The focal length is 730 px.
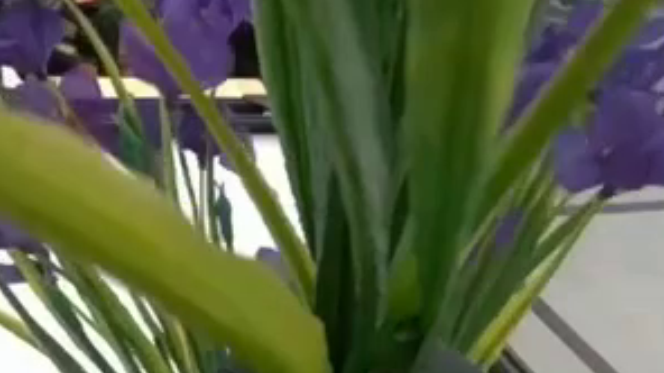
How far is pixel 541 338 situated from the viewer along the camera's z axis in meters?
2.10

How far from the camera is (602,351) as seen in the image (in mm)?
2101

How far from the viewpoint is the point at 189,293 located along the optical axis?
0.07m

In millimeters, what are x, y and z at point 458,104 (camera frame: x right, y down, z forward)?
(12, -8, 72)

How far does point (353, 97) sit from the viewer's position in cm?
7.5

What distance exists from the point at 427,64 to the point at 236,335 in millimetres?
32

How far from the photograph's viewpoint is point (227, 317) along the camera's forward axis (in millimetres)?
68

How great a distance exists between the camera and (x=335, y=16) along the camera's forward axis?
0.07 metres

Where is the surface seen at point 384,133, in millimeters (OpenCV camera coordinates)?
(5, -5, 76)

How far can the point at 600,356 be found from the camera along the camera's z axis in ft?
6.82

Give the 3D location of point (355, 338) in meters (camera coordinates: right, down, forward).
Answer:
(0.003, 0.018, 0.086)

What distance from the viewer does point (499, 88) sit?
0.238 ft

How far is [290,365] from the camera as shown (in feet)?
0.23
